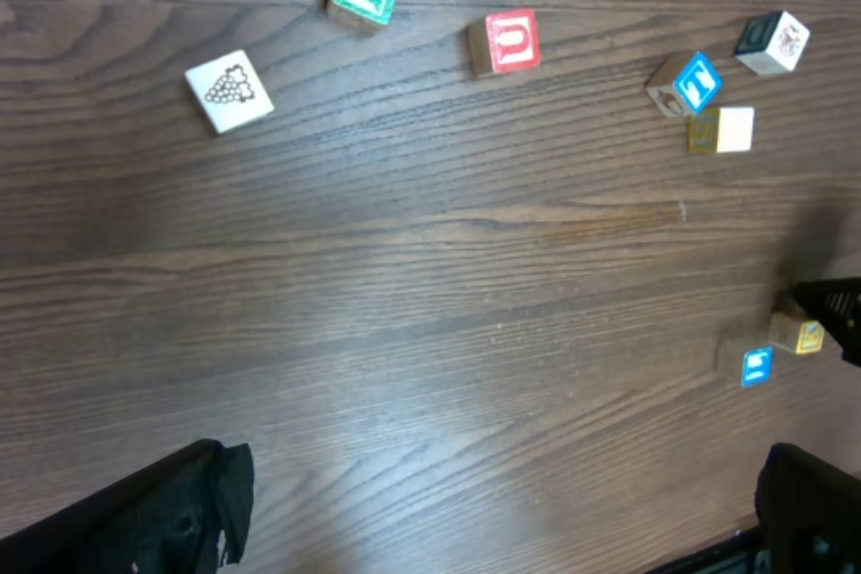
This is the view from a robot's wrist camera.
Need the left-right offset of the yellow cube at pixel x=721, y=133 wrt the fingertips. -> 0.166m right
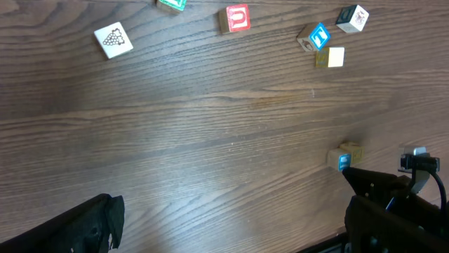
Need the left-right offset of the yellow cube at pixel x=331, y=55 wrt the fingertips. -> 0.168m right
